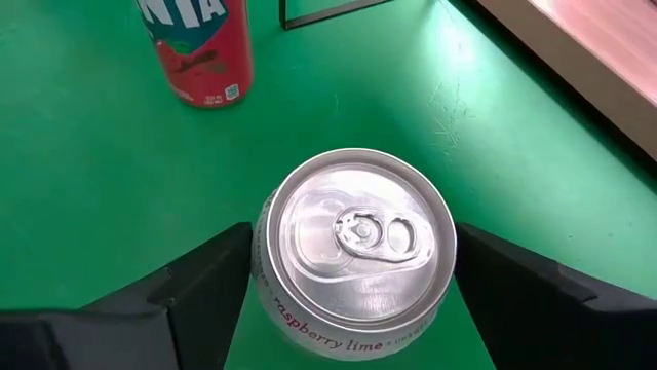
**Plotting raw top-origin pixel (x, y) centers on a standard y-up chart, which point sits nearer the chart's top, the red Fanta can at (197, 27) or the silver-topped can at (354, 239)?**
The silver-topped can

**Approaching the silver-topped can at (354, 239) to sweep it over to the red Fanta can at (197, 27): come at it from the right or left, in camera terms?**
Right

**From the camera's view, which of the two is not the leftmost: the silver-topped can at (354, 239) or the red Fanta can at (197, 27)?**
The silver-topped can

